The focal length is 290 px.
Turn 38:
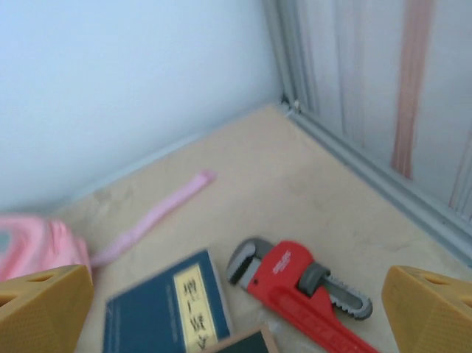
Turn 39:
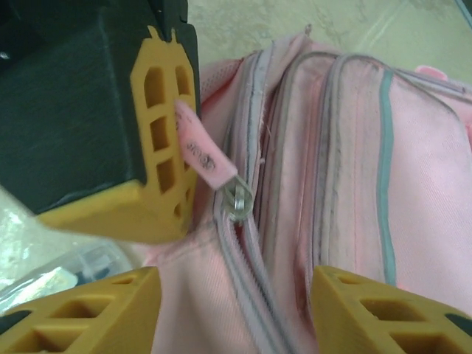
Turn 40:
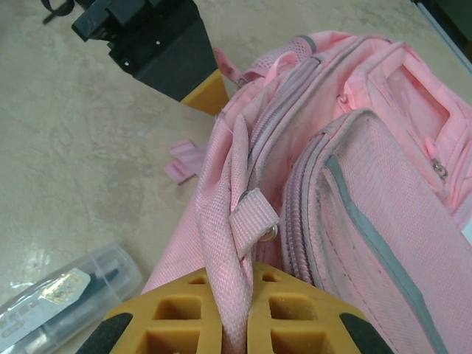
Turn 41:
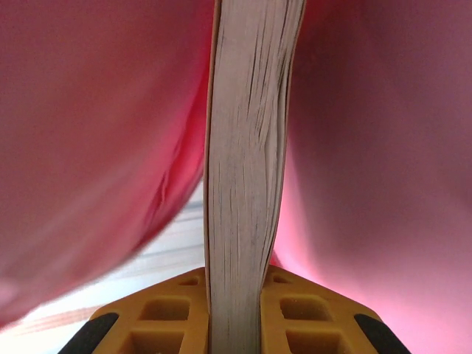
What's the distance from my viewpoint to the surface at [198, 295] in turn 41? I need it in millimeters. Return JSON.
{"value_mm": 72}
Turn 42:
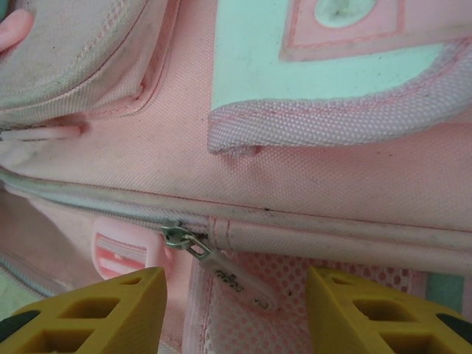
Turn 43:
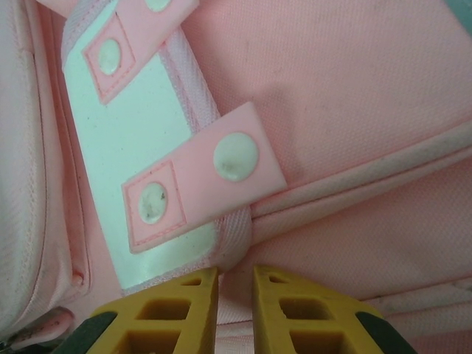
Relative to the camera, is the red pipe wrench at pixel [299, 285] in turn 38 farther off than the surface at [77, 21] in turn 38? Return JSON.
{"value": false}
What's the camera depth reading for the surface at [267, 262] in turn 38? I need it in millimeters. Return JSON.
{"value_mm": 280}
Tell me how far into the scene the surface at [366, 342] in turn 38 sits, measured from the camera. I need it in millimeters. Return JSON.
{"value_mm": 215}
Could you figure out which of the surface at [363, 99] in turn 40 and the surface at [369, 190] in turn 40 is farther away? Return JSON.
{"value": "surface at [363, 99] in turn 40"}
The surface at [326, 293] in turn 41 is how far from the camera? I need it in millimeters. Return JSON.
{"value_mm": 72}
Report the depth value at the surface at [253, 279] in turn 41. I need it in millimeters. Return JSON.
{"value_mm": 69}
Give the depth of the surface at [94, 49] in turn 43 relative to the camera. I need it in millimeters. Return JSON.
{"value_mm": 111}
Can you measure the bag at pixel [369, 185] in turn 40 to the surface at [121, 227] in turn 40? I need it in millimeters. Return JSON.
{"value_mm": 200}
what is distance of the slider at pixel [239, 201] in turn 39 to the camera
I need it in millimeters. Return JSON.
{"value_mm": 104}
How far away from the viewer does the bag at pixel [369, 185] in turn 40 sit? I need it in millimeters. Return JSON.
{"value_mm": 159}
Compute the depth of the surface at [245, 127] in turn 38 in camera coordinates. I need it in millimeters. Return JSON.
{"value_mm": 498}
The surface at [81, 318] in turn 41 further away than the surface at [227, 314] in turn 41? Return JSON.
{"value": true}
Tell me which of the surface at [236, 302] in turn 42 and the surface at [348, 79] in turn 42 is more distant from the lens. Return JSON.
{"value": "surface at [236, 302] in turn 42"}
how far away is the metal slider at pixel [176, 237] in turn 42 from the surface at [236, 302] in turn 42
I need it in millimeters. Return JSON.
{"value_mm": 31}
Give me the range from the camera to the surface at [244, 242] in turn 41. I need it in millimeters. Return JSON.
{"value_mm": 68}
